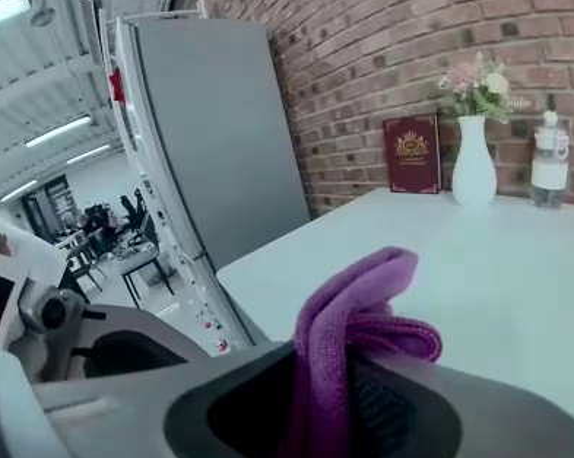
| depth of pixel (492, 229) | 12 inches |
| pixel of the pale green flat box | not in this picture |
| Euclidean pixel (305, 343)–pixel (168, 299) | 85 inches |
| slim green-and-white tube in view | no |
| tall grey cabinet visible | yes |
